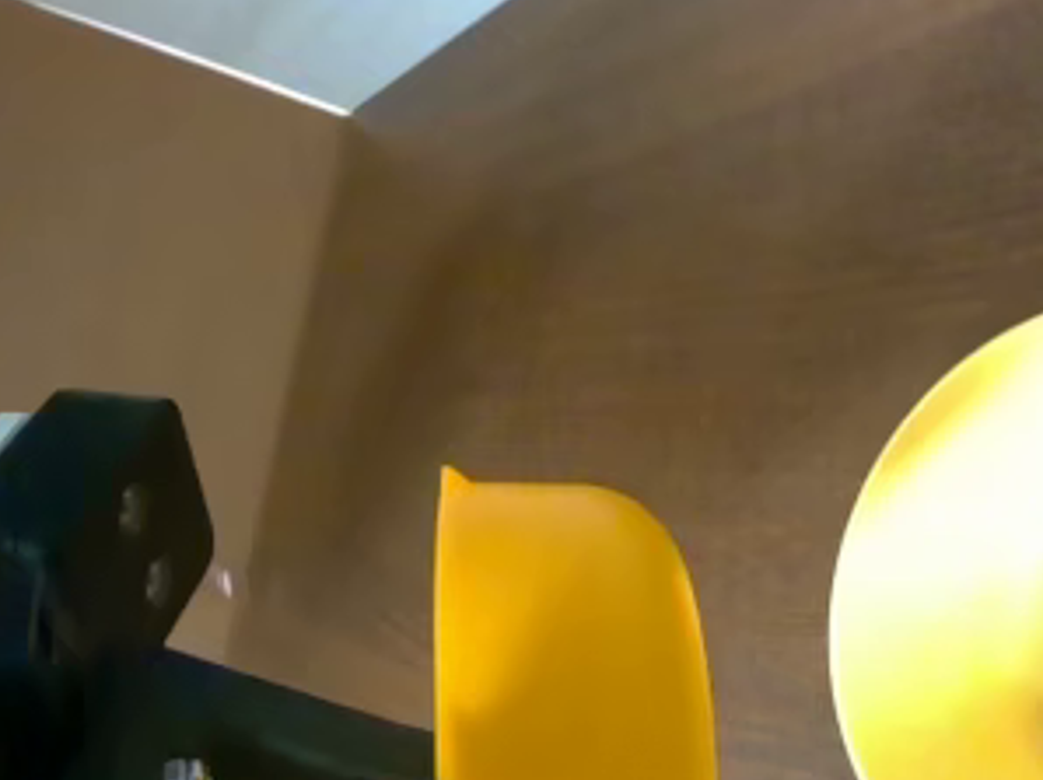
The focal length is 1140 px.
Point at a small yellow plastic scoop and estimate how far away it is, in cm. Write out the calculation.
Position in the image: (572, 669)
Edges: (439, 713), (712, 713)
Size in the image = 712 - 439 = 273 px
Actual size: about 2.9 cm
Distance = focal length * actual size / size in the image = 1140 * 2.9 / 273 = 12.1 cm
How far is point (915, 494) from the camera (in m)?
0.255
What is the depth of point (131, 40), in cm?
92.0
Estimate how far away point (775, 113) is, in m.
0.457
